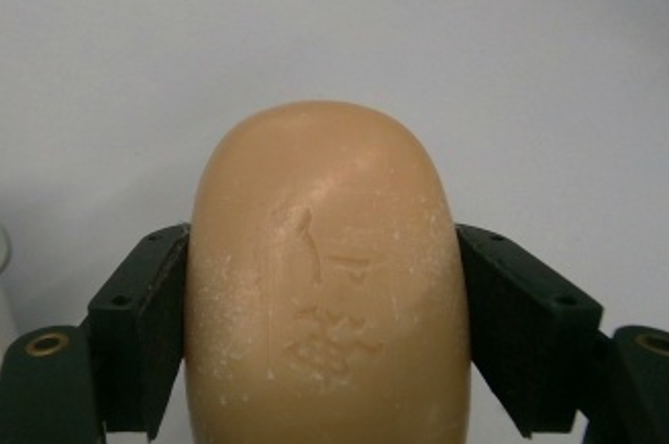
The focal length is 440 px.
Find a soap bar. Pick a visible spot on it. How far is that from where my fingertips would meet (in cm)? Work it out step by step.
Where the fingertips would meet: pixel (311, 259), depth ≈ 11.4 cm
Soap bar: pixel (329, 316), depth ≈ 7.4 cm
Ahead = object depth − fingertip depth = 7.4 − 11.4 = -4.0 cm
Right of the fingertips ≈ 0.0 cm
Down from the fingertips ≈ 0.7 cm
Straight-line distance = √(ahead² + right² + down²) = √((-4.0)² + 0.0² + 0.7²) = 4.1 cm
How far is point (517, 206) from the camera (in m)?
0.19
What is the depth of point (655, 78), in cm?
22.2
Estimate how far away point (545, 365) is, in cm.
6.8
